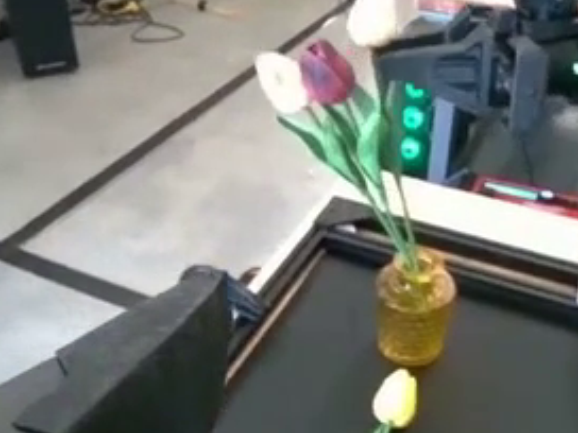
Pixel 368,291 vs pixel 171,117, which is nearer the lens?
pixel 368,291

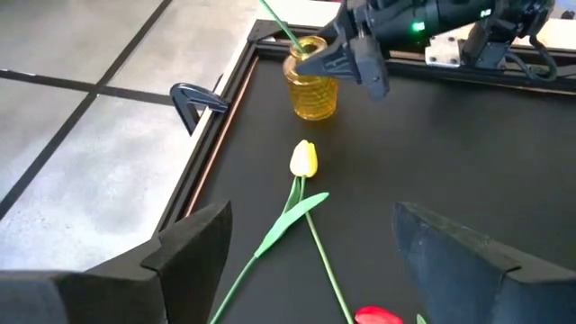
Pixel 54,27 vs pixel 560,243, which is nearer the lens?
pixel 560,243

